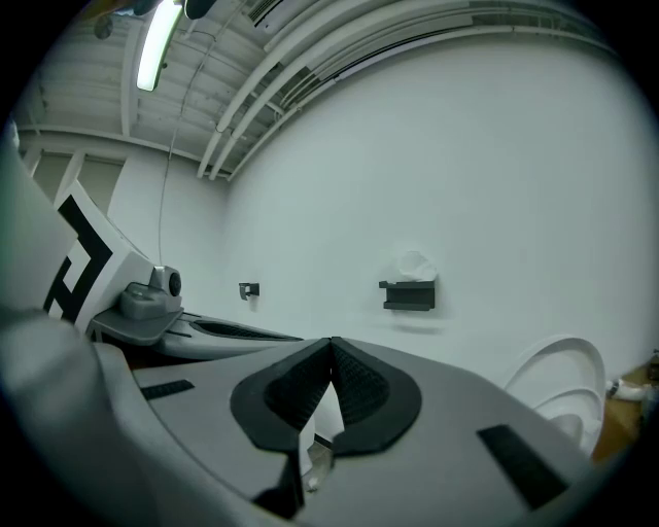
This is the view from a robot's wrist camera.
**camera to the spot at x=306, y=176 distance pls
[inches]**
35.7 inches

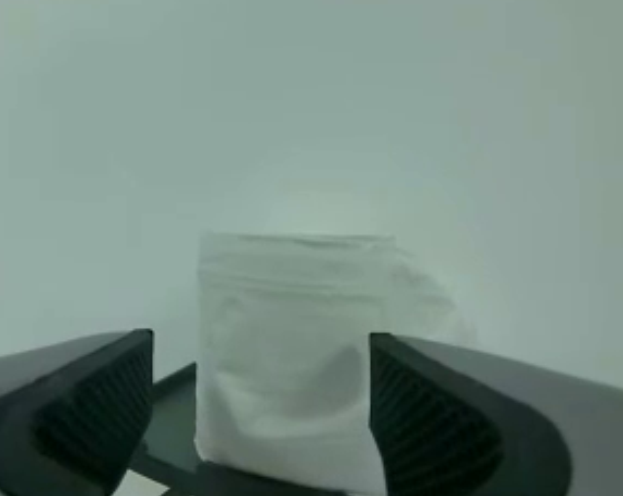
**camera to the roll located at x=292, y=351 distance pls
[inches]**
4.4 inches

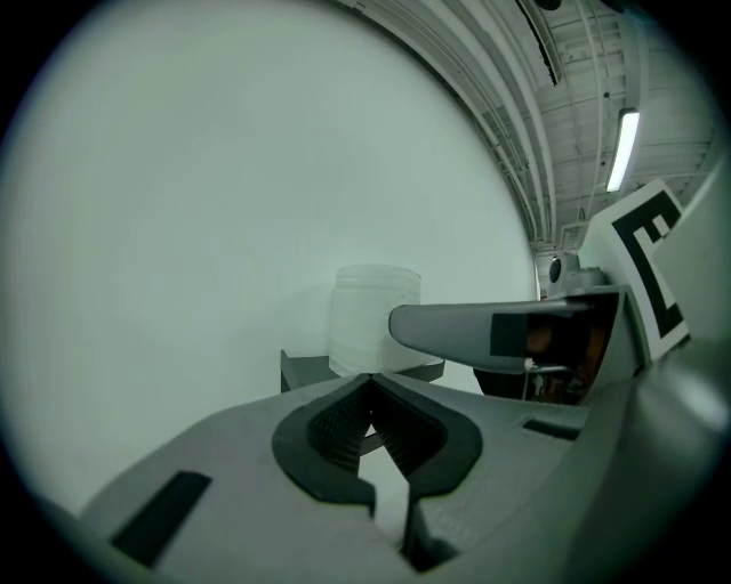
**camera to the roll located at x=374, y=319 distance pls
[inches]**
5.4 inches

